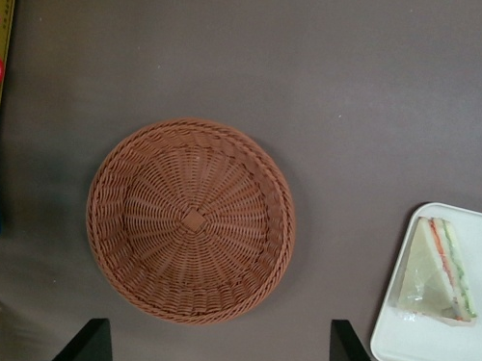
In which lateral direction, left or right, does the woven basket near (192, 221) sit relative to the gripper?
The woven basket near (192, 221)? left.
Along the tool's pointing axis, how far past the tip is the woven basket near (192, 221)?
Approx. 0.392 m.
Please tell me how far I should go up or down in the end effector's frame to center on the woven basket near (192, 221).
Move 0.037 m down.
